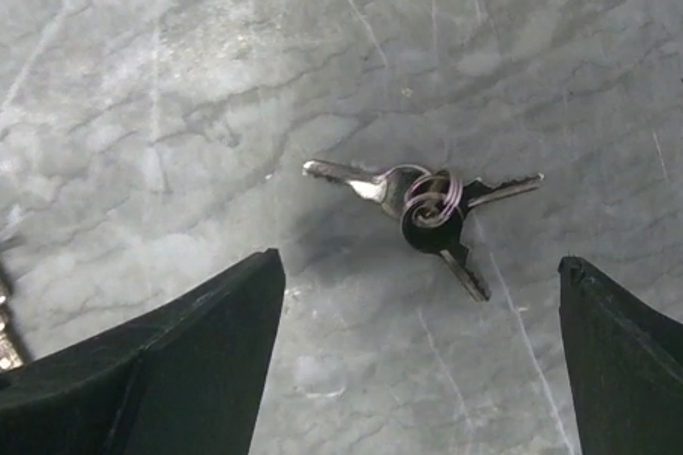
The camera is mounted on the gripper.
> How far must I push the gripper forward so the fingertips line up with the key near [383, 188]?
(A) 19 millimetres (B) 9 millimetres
(A) 19 millimetres
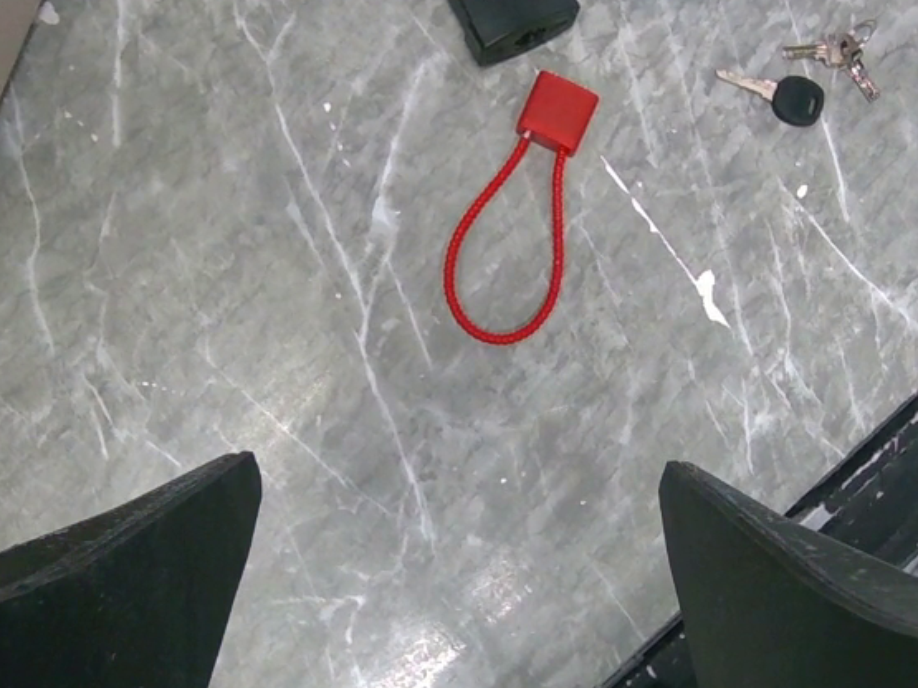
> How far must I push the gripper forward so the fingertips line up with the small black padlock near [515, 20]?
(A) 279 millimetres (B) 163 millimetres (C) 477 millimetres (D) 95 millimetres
(A) 279 millimetres
